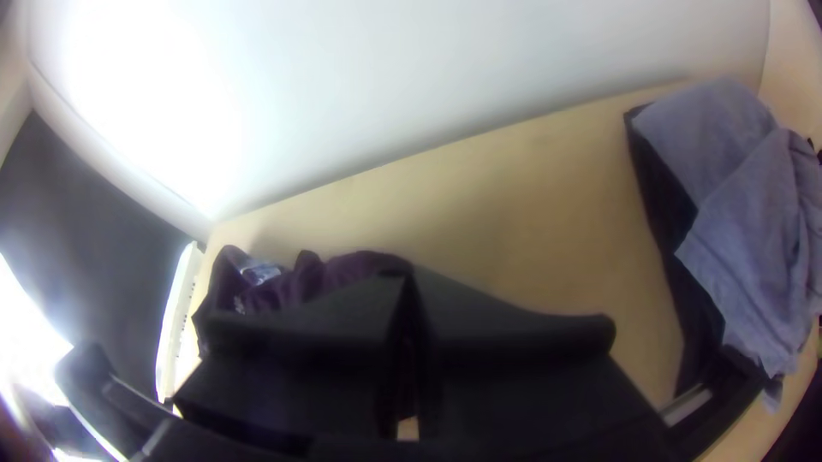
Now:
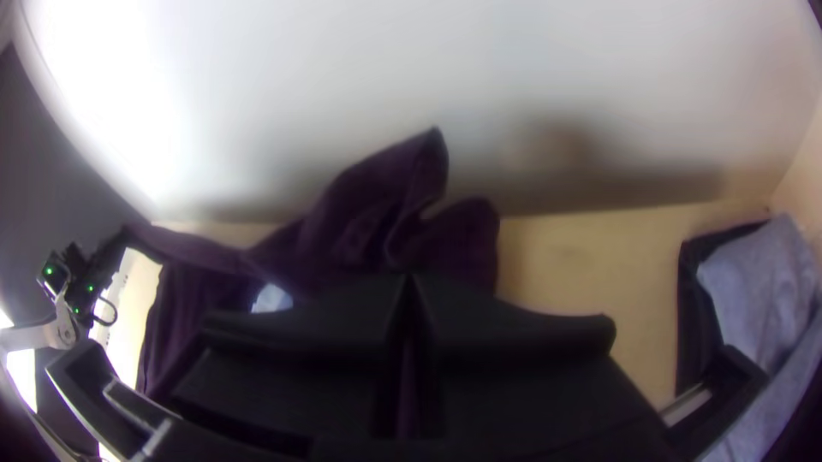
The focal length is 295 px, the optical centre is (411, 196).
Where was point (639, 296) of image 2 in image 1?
[597, 160]
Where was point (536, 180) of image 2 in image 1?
[521, 112]
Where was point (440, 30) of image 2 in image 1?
[415, 19]
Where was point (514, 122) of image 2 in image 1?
[487, 70]
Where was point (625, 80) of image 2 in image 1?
[557, 17]
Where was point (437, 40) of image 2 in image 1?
[415, 26]
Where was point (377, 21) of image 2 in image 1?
[373, 23]
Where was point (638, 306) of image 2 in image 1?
[598, 167]
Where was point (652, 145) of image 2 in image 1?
[605, 62]
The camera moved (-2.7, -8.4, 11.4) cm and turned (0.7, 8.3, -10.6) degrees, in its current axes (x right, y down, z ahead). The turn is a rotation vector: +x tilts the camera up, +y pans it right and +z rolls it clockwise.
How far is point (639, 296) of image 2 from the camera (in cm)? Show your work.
In image 1: (597, 160)
Lens distortion: too large to triangulate
Depth ≈ 17.9 cm
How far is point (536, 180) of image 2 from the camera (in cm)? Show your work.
In image 1: (521, 112)
Lens distortion: too large to triangulate
Depth ≈ 37.4 cm
